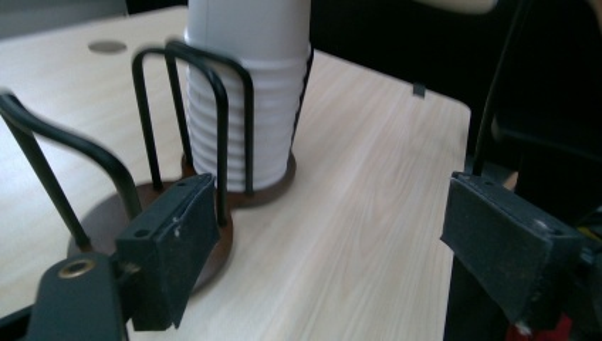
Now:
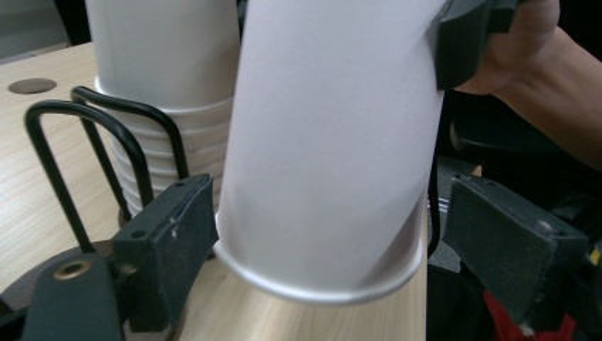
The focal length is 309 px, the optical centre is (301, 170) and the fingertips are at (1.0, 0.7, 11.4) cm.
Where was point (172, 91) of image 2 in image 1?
[253, 45]
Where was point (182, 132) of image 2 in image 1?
[255, 86]
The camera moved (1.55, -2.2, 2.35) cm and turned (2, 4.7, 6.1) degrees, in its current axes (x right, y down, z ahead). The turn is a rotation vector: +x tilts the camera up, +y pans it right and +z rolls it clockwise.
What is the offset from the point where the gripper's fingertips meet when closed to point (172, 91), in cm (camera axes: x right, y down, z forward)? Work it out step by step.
In image 1: (253, 45)
Lens distortion: small
Without the rotation = (253, 45) rotated by (-2, -4.7, -6.1) degrees = (215, 62)
Disparity in x = 215 − 172 = 43 px
Pixels from centre = 215 − 301 = -86 px
Depth = (focal length × move right − pixels from centre × move ahead) ÷ disparity = (309 × 1.55 − (-86) × 2.35) ÷ 43 = (478.95 − (-202.1)) ÷ 43 = 681.05 ÷ 43 = 15.8 cm
Right of the camera = (x − centre x) × depth ÷ focal length = (172 − 301) × 15.8 ÷ 309 = -6.6 cm
Down from the camera = (y − centre y) × depth ÷ focal length = (91 − 170) × 15.8 ÷ 309 = -4.0 cm
Offset = (right, down, depth) − fingertips = (-6.6, -4.0, 15.8) − (1.0, 0.7, 11.4) = (-7.6, -4.7, 4.4) cm
Between the fingers? no
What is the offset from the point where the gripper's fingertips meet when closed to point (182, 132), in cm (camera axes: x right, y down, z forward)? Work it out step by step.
In image 1: (255, 86)
Lens distortion: small
Without the rotation = (255, 86) rotated by (-2, -4.7, -6.1) degrees = (221, 103)
Disparity in x = 221 − 182 = 39 px
Pixels from centre = 221 − 301 = -80 px
Depth = (focal length × move right − pixels from centre × move ahead) ÷ disparity = (309 × 1.55 − (-80) × 2.35) ÷ 39 = (478.95 − (-188)) ÷ 39 = 666.95 ÷ 39 = 17.1 cm
Right of the camera = (x − centre x) × depth ÷ focal length = (182 − 301) × 17.1 ÷ 309 = -6.6 cm
Down from the camera = (y − centre y) × depth ÷ focal length = (132 − 170) × 17.1 ÷ 309 = -2.1 cm
Offset = (right, down, depth) − fingertips = (-6.6, -2.1, 17.1) − (1.0, 0.7, 11.4) = (-7.6, -2.8, 5.7) cm
Between the fingers? no
